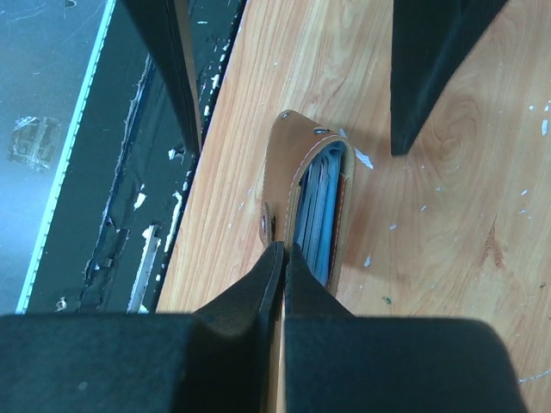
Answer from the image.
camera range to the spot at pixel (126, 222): 0.296 meters
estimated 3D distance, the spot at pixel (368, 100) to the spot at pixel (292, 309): 0.186 meters
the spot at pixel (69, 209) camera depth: 0.315 meters
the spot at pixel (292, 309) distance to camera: 0.082 meters
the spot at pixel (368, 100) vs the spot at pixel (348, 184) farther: The spot at pixel (368, 100)
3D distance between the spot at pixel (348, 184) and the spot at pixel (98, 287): 0.241 meters
